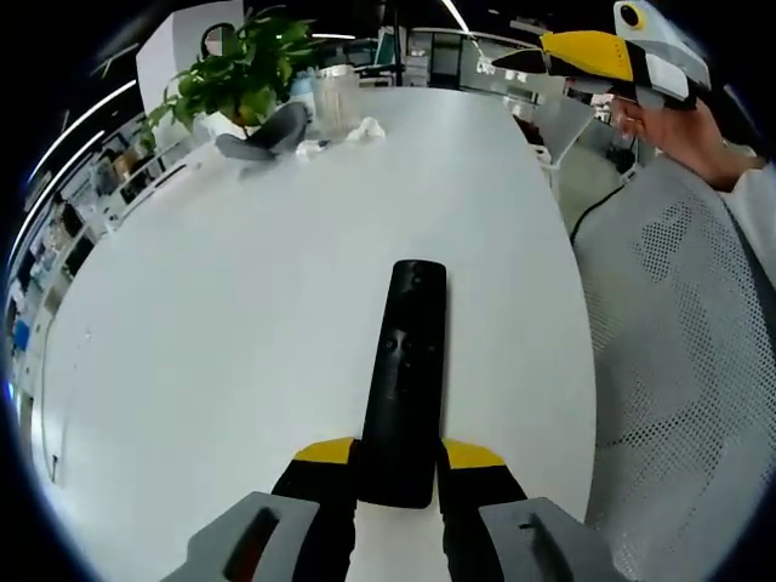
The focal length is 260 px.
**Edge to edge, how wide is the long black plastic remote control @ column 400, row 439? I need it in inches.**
1.3 inches

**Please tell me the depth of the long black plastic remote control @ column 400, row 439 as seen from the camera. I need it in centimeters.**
10.1 centimeters

